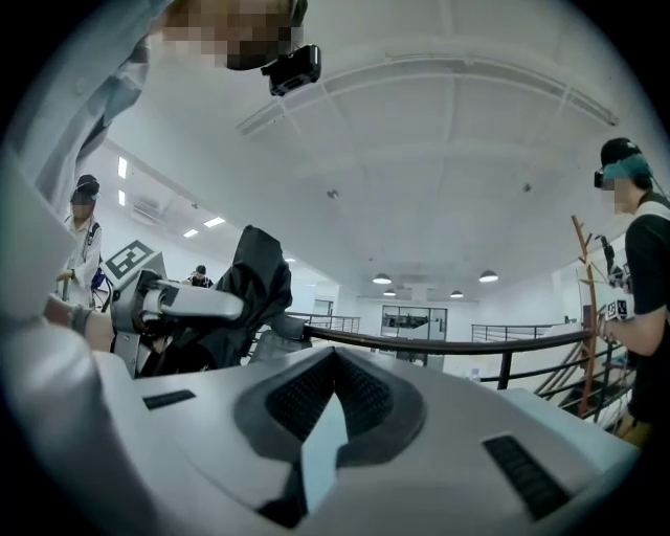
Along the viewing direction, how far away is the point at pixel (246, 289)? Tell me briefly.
Close to 0.5 ft.
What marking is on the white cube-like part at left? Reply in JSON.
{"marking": "black and white square fiducial-style pattern"}
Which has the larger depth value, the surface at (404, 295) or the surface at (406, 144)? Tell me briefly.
The surface at (404, 295) is farther.
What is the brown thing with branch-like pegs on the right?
It looks like a wooden coat stand.
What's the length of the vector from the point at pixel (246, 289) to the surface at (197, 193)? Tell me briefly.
I get 8.0 ft.
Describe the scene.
A gripper is in the foreground of a bright, white-walled indoor space with dark railings and hanging lamps. Several people are around, some wearing caps and head-mounted gear. A black draped item stands on the left, and a brown wooden stand with branch-like pegs is on the right.
